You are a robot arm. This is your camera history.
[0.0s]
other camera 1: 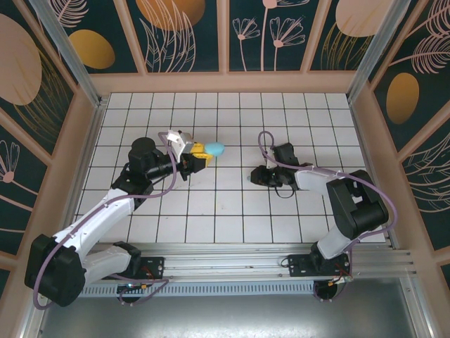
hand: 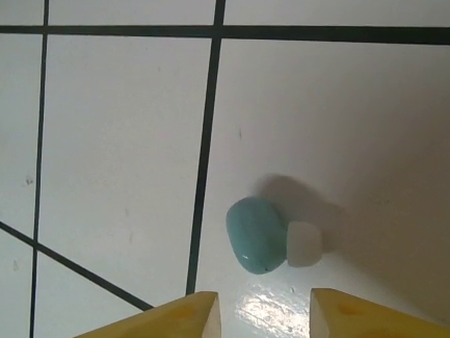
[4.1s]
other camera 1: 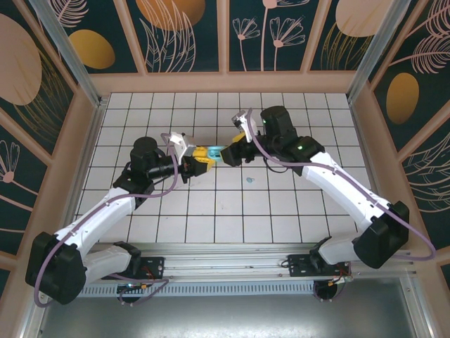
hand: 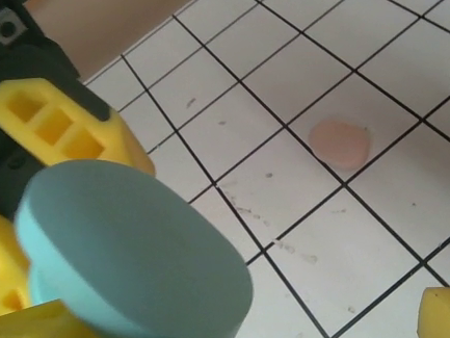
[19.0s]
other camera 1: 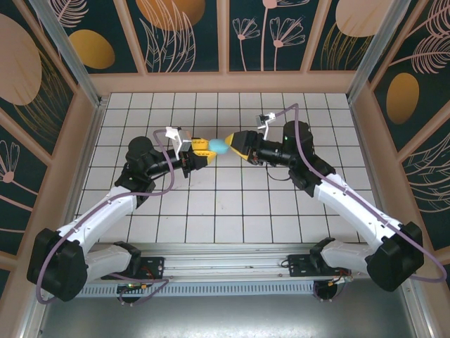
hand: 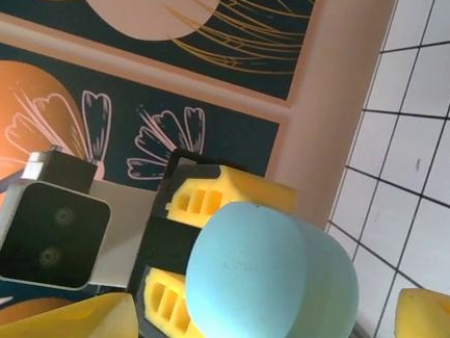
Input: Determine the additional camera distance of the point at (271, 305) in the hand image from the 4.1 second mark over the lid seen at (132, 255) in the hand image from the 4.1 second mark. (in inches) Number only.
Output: 10.8
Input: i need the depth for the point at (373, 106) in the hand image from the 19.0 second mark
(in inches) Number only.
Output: 25.7
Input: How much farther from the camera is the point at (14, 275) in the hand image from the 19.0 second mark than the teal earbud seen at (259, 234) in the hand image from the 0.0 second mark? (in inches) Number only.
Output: 2.5
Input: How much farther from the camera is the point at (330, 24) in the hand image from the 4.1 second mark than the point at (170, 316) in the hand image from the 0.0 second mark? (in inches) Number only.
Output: 16.4
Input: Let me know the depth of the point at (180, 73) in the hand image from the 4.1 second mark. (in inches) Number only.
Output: 22.2
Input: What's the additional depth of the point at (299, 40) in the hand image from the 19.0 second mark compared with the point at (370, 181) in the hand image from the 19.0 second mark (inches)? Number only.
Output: 4.4
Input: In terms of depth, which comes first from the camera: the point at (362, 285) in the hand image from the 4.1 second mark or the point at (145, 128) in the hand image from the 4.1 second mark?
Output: point at (362, 285) in the hand image from the 4.1 second mark
